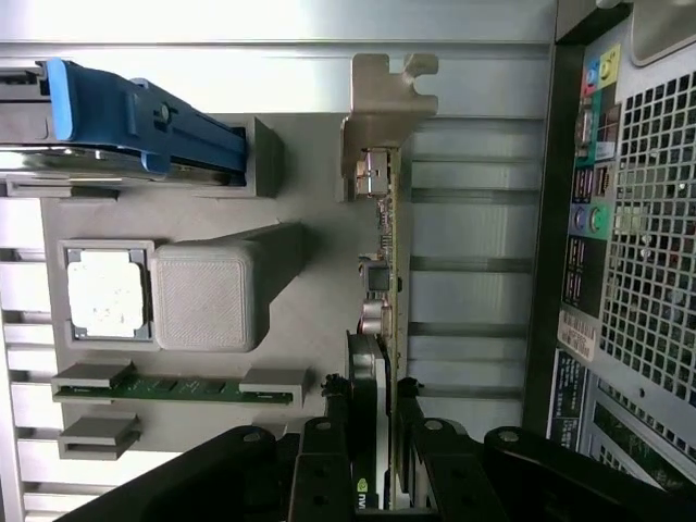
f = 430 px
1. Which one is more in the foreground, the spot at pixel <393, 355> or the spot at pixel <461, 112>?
the spot at pixel <393, 355>
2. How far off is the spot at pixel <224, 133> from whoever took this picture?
Estimated at 7.0 inches.
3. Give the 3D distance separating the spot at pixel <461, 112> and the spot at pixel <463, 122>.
I'd say 0.2 inches.
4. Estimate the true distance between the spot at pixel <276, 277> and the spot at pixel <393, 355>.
They're about 2.0 inches apart.
